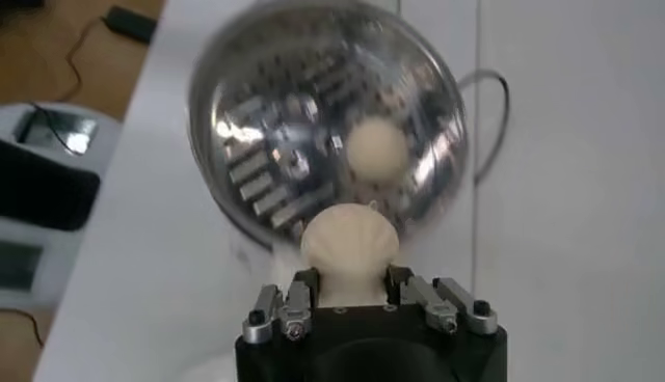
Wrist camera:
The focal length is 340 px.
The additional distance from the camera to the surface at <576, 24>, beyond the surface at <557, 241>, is 14.3 centimeters.
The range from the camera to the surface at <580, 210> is 67.9 centimeters.
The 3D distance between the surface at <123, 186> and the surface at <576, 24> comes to 100.7 centimeters.
